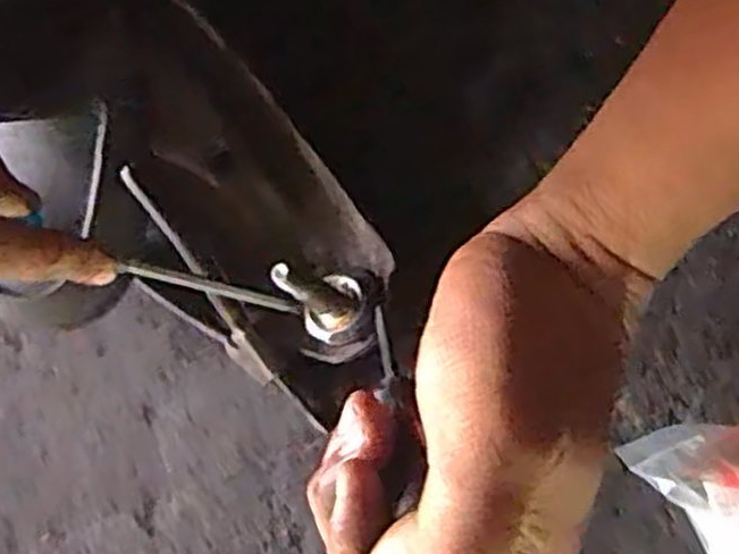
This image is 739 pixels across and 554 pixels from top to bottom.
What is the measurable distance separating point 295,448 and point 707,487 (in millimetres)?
227

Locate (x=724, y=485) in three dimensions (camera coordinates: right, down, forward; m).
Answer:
(0.188, 0.111, 0.437)

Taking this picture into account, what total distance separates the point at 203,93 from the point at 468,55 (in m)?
0.165

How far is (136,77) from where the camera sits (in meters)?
0.523

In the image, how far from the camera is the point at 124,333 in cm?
53.0

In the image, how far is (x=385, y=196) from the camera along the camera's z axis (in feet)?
1.841

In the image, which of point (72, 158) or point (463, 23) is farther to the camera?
point (463, 23)

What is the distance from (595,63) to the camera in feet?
1.705

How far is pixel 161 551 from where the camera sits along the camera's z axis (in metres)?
0.491

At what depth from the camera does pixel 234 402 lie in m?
0.509

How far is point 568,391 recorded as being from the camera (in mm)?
223

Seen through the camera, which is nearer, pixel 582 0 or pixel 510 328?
pixel 510 328

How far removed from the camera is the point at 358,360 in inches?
19.16

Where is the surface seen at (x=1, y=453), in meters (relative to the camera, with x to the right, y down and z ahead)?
(-0.207, 0.101, 0.526)

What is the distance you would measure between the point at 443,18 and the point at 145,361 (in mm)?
283

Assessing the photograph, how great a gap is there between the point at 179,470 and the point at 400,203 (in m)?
0.207

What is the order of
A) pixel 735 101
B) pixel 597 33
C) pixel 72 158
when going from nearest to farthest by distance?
pixel 735 101 < pixel 72 158 < pixel 597 33

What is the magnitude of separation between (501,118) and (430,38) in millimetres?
76

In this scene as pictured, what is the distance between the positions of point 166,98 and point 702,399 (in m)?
0.351

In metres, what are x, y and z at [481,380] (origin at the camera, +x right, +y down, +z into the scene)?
(0.028, 0.026, 0.213)

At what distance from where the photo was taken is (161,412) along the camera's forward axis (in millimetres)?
515

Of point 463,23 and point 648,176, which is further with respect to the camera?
point 463,23

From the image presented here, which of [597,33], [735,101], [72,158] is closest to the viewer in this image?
[735,101]
